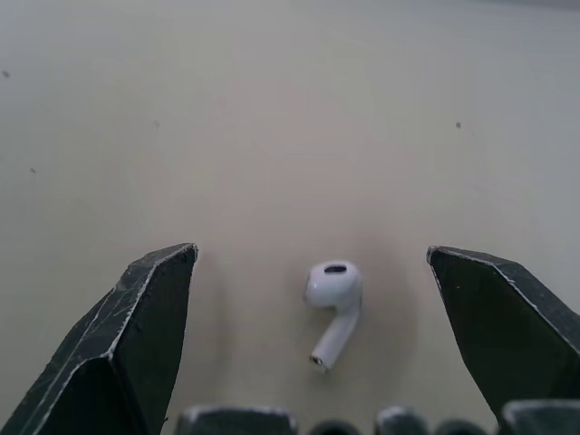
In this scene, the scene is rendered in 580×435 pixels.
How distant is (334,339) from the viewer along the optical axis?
0.099 metres

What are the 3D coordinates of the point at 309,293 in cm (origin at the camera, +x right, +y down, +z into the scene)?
(0.5, 2.2, 10.4)

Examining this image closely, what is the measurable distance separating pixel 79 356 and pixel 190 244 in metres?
0.053

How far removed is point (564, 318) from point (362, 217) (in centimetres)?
6.5

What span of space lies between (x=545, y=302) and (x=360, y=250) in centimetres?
5.4

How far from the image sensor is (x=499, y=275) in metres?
0.072

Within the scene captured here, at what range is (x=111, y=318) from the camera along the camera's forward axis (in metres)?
0.063

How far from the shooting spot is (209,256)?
111 millimetres

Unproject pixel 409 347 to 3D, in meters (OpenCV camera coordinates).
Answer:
(0.032, 0.036, 0.097)

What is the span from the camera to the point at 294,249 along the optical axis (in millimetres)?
113

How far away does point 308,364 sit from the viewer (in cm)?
9.7

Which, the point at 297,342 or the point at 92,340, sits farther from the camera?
the point at 297,342

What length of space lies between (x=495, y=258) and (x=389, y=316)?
0.113ft

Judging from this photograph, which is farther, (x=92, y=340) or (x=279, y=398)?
(x=279, y=398)

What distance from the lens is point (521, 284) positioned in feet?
0.227

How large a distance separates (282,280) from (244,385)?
3.1 centimetres

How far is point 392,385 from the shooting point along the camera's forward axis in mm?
92

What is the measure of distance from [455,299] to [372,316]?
0.080 feet

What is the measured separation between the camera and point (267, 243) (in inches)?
4.48

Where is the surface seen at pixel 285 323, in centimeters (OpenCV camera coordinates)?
(-0.2, 3.0, 10.2)

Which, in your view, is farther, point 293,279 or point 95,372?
point 293,279
